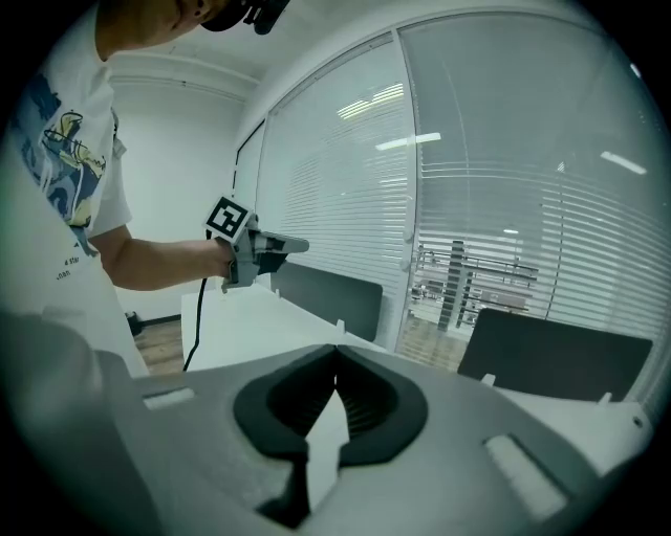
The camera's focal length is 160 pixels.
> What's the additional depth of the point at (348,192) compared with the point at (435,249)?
17.8 centimetres
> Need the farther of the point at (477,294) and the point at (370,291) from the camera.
the point at (370,291)
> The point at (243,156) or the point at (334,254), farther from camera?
the point at (243,156)
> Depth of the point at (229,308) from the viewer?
76.4 centimetres
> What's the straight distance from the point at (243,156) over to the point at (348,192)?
178.4 centimetres
